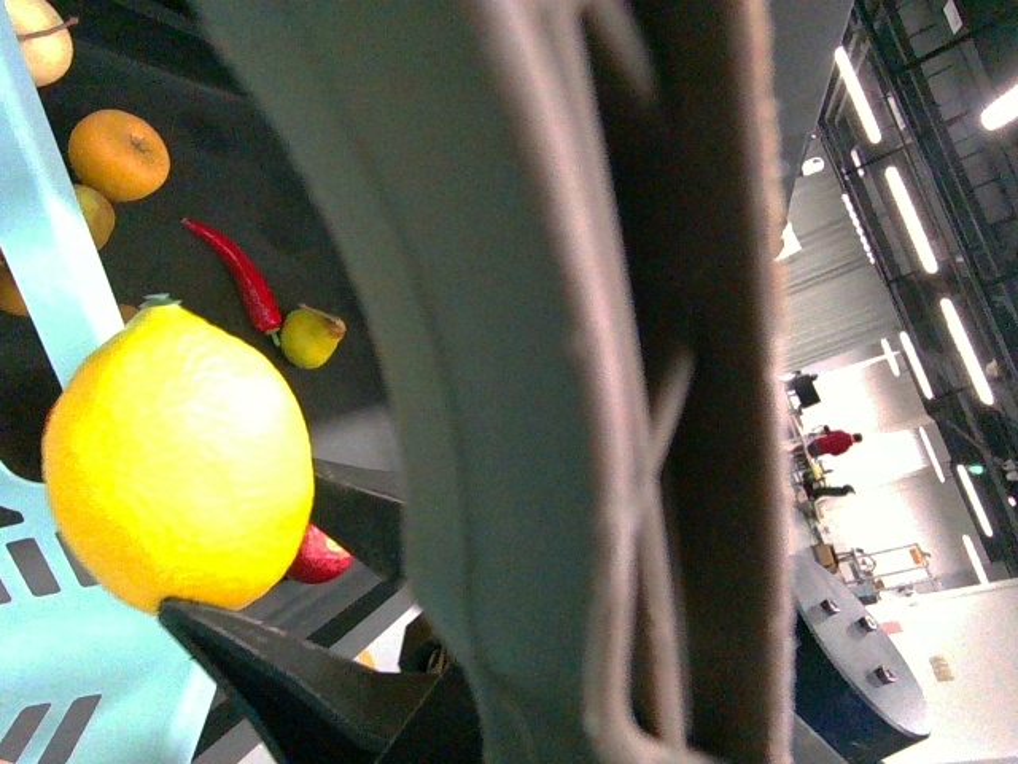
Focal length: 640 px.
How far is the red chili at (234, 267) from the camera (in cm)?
68.9
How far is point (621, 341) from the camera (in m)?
0.062
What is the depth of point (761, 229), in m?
0.069
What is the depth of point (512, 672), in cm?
7.4
